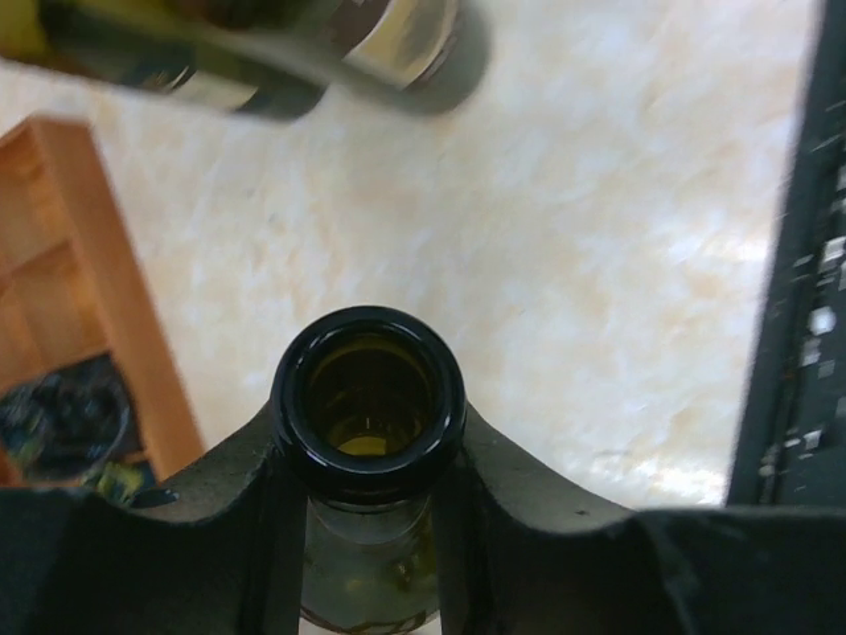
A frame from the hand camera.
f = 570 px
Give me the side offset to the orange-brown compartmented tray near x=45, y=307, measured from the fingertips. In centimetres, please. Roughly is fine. 27 cm to the left
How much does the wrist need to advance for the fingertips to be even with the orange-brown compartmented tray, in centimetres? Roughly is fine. 22 cm
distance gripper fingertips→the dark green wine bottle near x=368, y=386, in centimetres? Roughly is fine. 5 cm
